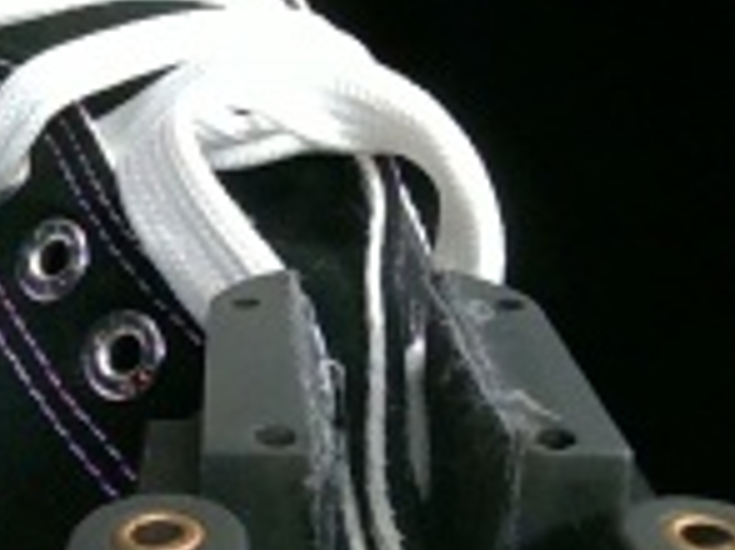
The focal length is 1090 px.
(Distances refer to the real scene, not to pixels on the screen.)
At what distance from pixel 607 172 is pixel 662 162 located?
0.221 feet

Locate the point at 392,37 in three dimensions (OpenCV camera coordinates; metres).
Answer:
(0.031, -0.331, 1.527)

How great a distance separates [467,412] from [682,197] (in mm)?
1318

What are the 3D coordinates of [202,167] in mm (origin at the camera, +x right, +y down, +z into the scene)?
(-21, -13, 133)

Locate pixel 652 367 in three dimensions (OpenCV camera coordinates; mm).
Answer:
(347, 114, 1373)

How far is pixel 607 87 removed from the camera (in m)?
1.388

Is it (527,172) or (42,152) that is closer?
(42,152)

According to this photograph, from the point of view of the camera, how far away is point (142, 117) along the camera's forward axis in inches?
5.66

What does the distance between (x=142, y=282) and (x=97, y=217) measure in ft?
0.037

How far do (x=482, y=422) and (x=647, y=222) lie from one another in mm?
1327

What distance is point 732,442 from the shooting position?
133.6cm

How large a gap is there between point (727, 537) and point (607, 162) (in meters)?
1.352

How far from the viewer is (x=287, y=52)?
0.526ft

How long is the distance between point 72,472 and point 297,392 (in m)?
0.036

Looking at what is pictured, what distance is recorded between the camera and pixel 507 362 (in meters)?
0.093

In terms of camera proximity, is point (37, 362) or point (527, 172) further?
point (527, 172)

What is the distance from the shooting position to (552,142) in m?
1.420

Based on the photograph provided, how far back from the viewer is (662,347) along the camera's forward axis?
1366 millimetres

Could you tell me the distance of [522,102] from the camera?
1.438m

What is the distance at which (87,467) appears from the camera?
11.1 cm
